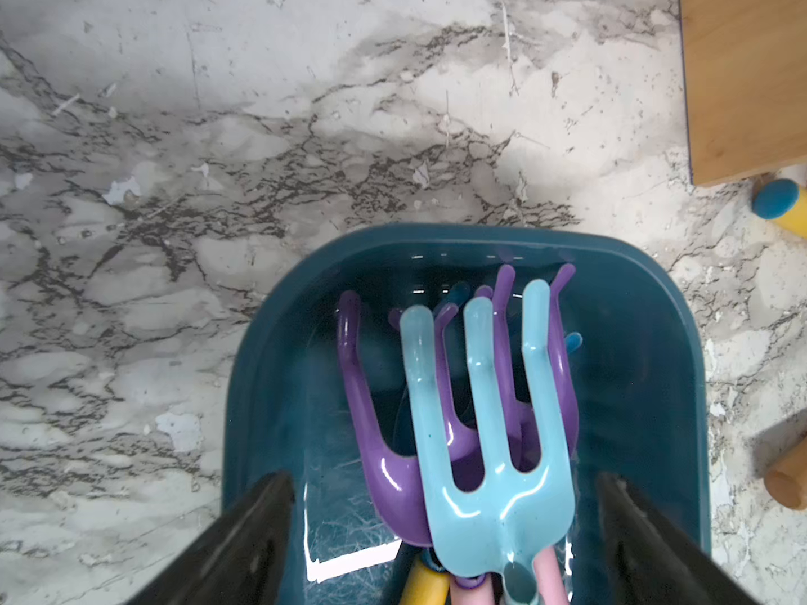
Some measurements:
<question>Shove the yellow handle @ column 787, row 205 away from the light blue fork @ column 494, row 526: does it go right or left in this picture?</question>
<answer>right</answer>
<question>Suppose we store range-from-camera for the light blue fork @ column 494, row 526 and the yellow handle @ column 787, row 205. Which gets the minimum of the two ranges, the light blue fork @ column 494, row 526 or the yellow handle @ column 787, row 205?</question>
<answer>the light blue fork</answer>
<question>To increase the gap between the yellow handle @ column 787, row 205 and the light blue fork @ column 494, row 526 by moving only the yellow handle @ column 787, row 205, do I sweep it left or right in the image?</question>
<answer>right</answer>
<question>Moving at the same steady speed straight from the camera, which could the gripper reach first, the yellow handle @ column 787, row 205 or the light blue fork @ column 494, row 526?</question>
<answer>the light blue fork</answer>
